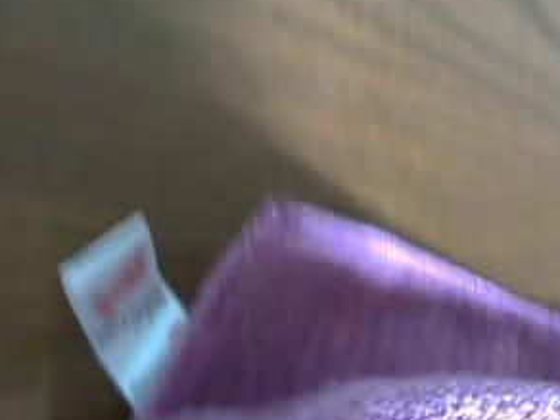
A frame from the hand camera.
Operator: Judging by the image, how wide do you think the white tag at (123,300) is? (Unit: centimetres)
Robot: Looks like 2.0 cm.
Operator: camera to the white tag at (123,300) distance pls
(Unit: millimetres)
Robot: About 134 mm from the camera.
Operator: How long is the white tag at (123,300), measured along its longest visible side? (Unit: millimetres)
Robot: Probably 30 mm.
